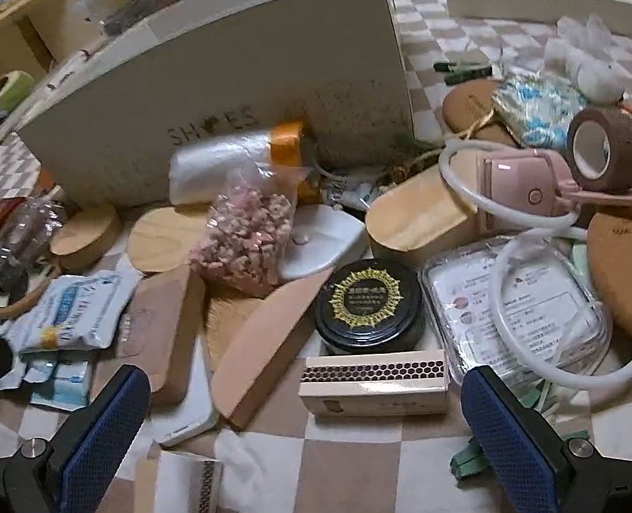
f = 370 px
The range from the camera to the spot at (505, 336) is 12.5 centimeters.
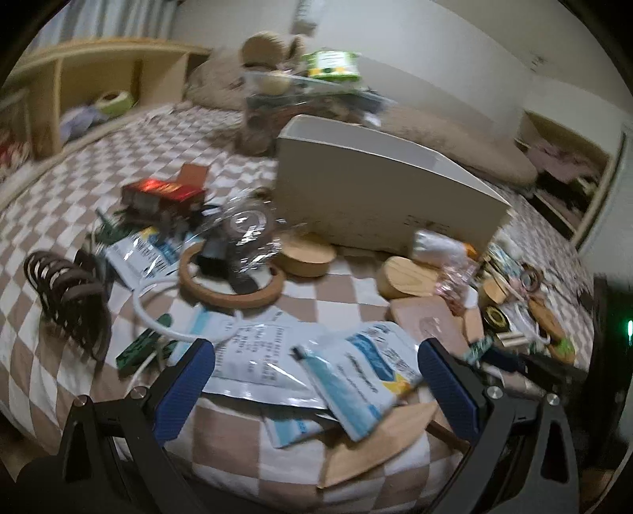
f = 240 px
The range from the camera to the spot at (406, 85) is 98.9 centimeters.
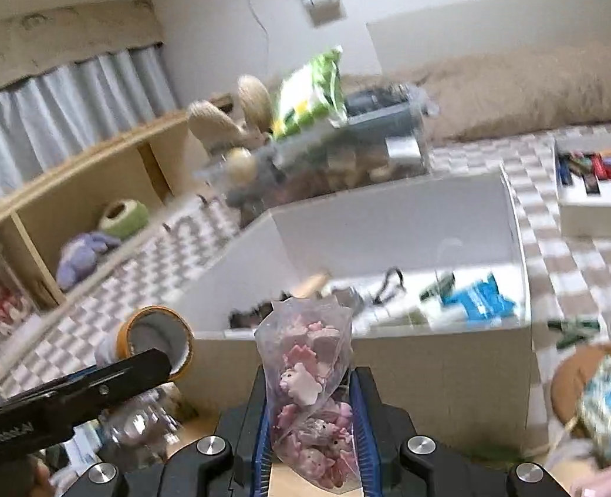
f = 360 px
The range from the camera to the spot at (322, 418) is 9.1 centimeters.
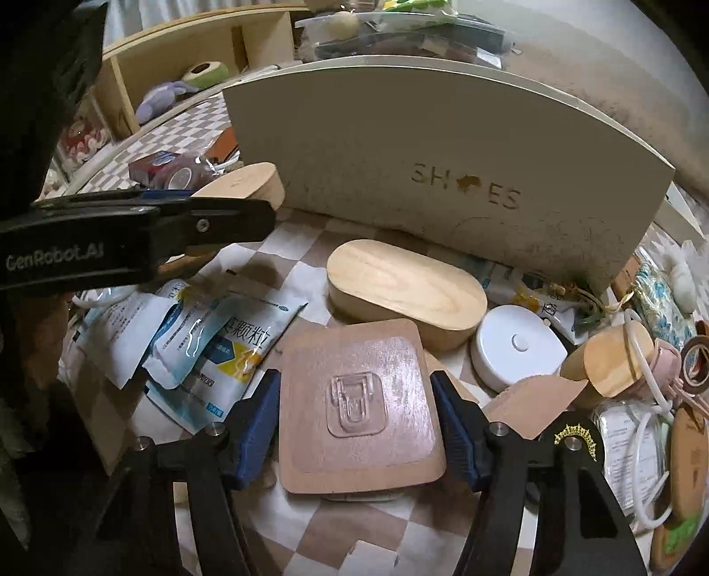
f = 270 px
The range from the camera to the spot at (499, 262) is 16.7 centimeters.
